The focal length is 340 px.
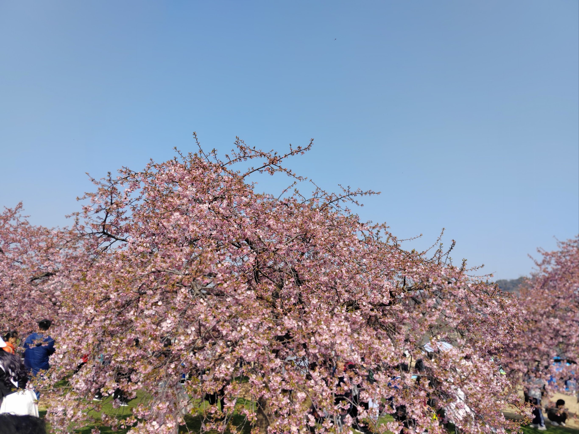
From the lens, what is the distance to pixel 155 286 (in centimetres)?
489

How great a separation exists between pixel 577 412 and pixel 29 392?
68.4ft

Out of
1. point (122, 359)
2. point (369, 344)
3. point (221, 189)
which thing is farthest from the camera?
point (221, 189)

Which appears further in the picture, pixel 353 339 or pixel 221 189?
pixel 221 189

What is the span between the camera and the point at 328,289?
6504 mm

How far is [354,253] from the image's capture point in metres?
7.07

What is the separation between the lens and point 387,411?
17.2ft

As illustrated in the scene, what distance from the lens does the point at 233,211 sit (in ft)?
21.4

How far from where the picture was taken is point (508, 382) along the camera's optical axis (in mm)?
6172

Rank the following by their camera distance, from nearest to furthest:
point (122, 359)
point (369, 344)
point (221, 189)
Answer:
point (122, 359) → point (369, 344) → point (221, 189)

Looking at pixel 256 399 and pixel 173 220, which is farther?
pixel 173 220

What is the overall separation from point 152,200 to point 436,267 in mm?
5522

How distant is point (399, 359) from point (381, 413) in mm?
953

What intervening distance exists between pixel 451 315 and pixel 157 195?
19.4 feet

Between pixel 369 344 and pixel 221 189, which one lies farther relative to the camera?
pixel 221 189

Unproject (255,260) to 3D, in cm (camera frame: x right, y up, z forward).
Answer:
(-62, -80, 620)

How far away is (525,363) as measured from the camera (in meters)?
12.4

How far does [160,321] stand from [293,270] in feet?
8.75

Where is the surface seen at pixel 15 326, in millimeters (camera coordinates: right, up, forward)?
(-9490, -3795, 11797)

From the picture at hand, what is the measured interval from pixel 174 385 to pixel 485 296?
5.29m

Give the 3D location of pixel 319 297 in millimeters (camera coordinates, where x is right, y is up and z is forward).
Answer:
(534, -1427, 6047)

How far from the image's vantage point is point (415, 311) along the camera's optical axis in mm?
5820

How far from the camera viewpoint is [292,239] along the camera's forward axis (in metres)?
6.64
